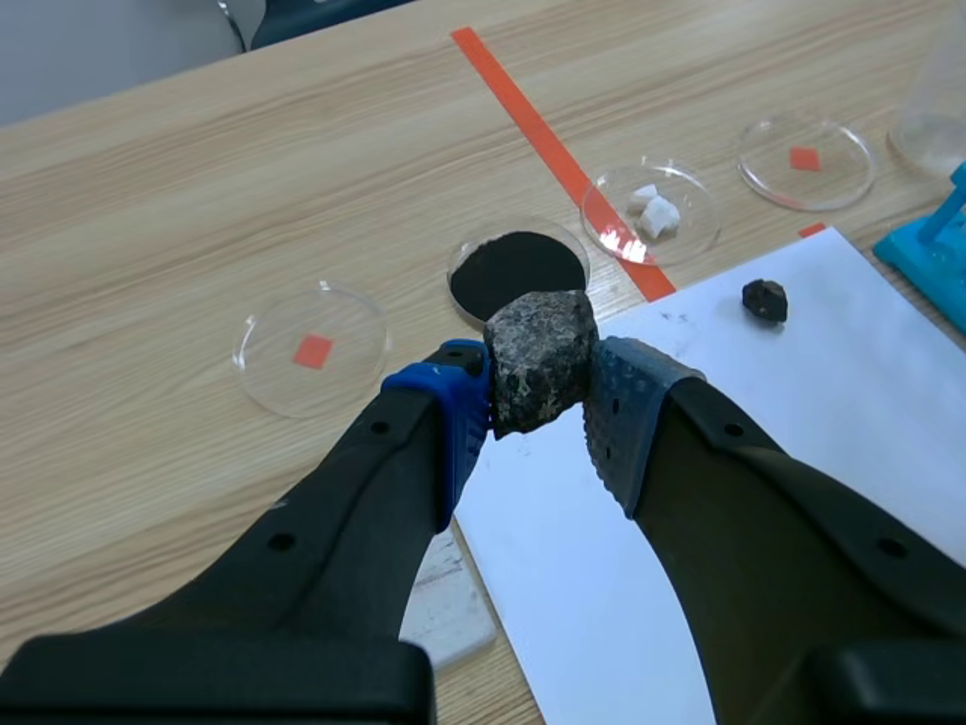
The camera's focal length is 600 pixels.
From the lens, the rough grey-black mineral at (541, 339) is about fourteen centimetres away.
